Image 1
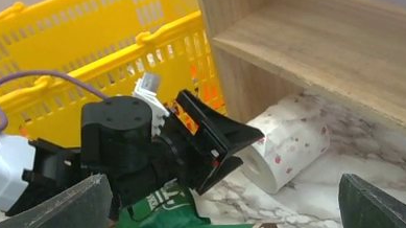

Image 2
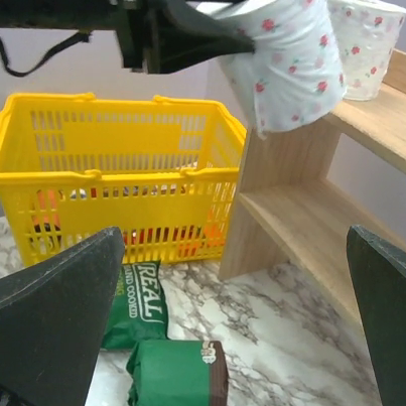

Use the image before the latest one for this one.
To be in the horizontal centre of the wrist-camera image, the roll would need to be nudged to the left.
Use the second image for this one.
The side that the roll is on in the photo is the right.
